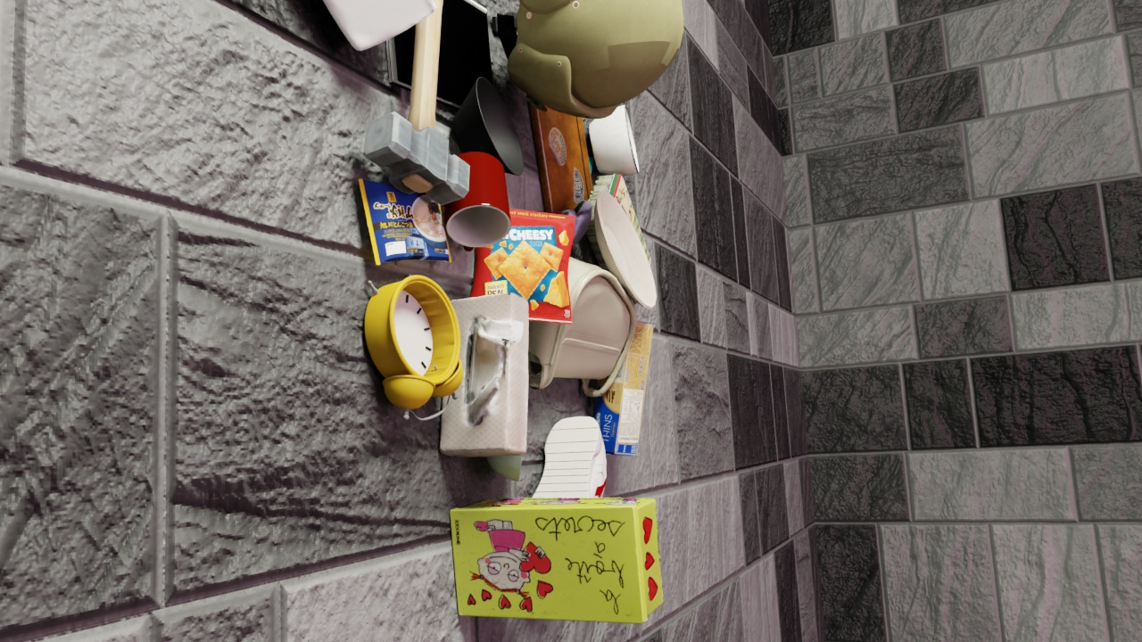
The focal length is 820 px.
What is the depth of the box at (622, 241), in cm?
135.7
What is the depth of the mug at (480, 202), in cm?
95.2
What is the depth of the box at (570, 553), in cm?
89.0
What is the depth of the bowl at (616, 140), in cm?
135.6
